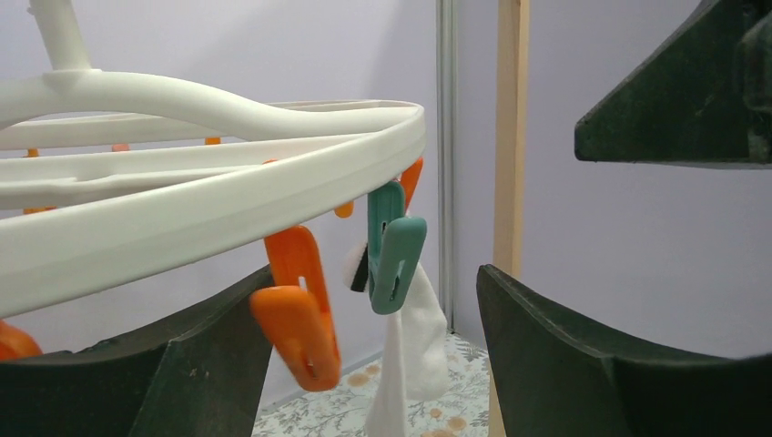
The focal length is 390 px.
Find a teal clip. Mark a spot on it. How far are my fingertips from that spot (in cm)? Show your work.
Where the fingertips would meet: at (382, 272), depth ~ 14.9 cm
Teal clip: at (395, 231), depth ~ 13.1 cm
Forward = object depth - fingertip depth = 13.1 - 14.9 = -1.8 cm
Right of the fingertips ~ 0.5 cm
Down from the fingertips ~ -1.6 cm
Distance = sqrt(forward**2 + right**2 + down**2) = sqrt((-1.8)**2 + 0.5**2 + (-1.6)**2) = 2.5 cm
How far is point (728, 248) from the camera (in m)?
0.539
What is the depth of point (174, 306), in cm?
55.6
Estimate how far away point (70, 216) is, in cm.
6.6
